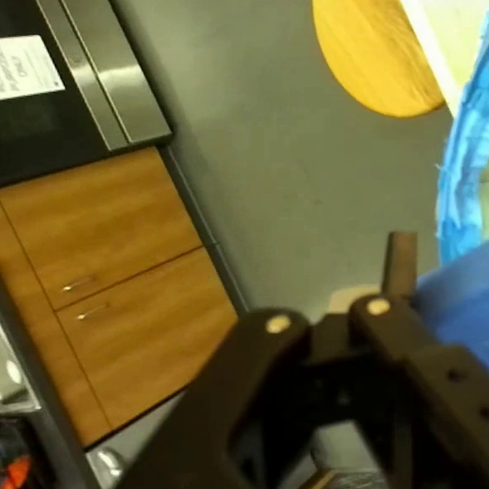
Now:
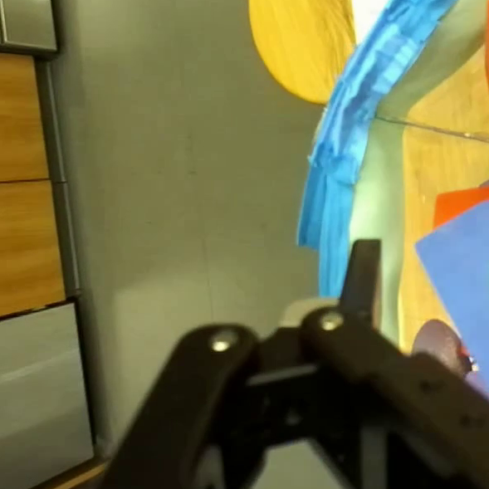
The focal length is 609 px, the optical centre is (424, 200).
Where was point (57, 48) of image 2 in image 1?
[171, 131]
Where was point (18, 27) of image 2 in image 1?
[135, 125]
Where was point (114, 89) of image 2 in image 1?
[229, 150]
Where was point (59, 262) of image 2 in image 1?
[235, 314]
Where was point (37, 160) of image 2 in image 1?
[189, 232]
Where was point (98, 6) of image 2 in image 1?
[191, 82]
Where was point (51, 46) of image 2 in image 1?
[166, 130]
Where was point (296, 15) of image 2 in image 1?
[365, 44]
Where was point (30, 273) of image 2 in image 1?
[215, 330]
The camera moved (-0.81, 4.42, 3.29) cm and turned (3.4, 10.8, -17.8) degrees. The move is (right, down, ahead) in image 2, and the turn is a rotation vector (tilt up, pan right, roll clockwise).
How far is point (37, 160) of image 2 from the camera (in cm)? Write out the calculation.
Same point in image 1: (189, 232)
Lens distortion: small
Without the rotation = (189, 232) rotated by (-3.4, -10.8, 17.8) degrees = (42, 173)
Parallax in y = 173 − 160 = 13 px
Pixels from centre = 173 − 200 = -27 px
Depth = (focal length × move down − pixels from centre × move ahead) ÷ parallax = (609 × 4.42 − (-27) × 3.29) ÷ 13 = (2691.78 − (-88.83)) ÷ 13 = 2780.61 ÷ 13 = 213.9 cm
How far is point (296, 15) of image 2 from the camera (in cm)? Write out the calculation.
Same point in image 1: (365, 44)
Lens distortion: small
Without the rotation = (365, 44) rotated by (-3.4, -10.8, 17.8) degrees = (296, 49)
Parallax in y = 49 − 15 = 34 px
Pixels from centre = 49 − 200 = -151 px
Depth = (focal length × move down − pixels from centre × move ahead) ÷ parallax = (609 × 4.42 − (-151) × 3.29) ÷ 34 = (2691.78 − (-496.79)) ÷ 34 = 3188.57 ÷ 34 = 93.8 cm
